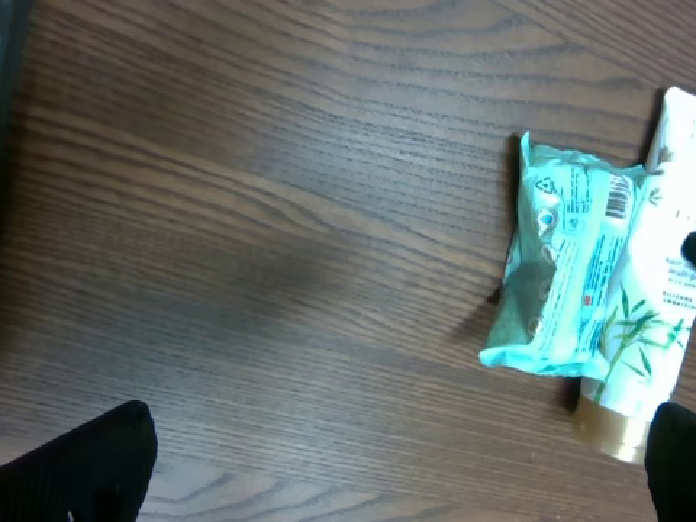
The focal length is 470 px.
Query: what depth is the point at (26,302) at
Result: 23.5 cm
Query: I'd like the distance from the camera to the point at (616,277).
Result: 24.9 cm
Query: is the point at (42,309) further away than 16 cm from cam
Result: yes
Query: I want to know how far the point at (93,386) is from the camera.
Result: 24.7 cm
Query: So how far away from us is the point at (454,192) in this picture?
Result: 25.1 cm
Query: Tell me how far into the scene the point at (454,199) sits, measured from the camera.
Result: 25.1 cm
Query: If you stretched a string from the point at (454,192) straight to the point at (454,199), how long would it be?
Result: 0.4 cm
Query: How far off is the point at (26,302) from the point at (93,386)?
Result: 5.1 cm
